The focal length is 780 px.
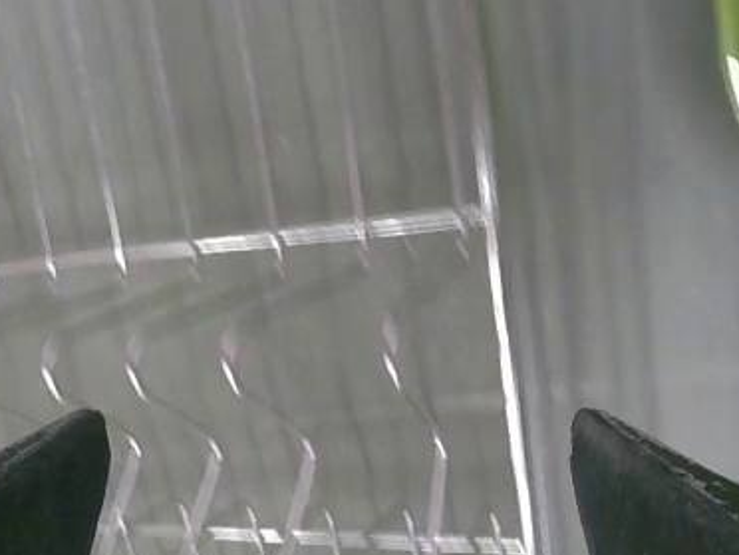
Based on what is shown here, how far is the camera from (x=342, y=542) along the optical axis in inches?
11.87

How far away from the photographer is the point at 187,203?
11.29 inches

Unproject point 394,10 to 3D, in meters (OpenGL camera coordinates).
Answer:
(0.008, 0.083, -0.247)

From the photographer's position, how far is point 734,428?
0.244 meters

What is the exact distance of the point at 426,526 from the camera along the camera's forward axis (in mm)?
288

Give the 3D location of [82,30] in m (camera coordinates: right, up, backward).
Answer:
(-0.104, 0.089, -0.284)

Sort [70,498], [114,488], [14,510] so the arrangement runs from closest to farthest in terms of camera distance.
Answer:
[14,510], [70,498], [114,488]

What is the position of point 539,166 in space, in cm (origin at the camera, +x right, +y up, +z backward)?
(5.3, 3.4, -24.4)

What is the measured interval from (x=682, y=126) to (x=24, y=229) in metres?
0.246

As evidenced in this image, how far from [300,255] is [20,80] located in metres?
0.129

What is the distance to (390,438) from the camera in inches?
11.18

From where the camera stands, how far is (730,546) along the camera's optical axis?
0.087m

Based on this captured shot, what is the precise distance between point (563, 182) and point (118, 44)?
0.163 m

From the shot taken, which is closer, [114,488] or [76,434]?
[76,434]

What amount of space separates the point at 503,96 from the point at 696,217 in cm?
6.8

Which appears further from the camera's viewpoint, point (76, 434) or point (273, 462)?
point (273, 462)

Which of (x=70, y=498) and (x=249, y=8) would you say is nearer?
(x=70, y=498)

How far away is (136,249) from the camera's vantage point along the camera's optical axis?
29.9 centimetres

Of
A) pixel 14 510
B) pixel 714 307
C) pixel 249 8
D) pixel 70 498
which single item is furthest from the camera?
pixel 249 8

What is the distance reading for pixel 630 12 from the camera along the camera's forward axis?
227mm

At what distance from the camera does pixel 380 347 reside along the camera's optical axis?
0.277 metres

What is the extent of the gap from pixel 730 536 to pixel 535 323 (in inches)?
6.71
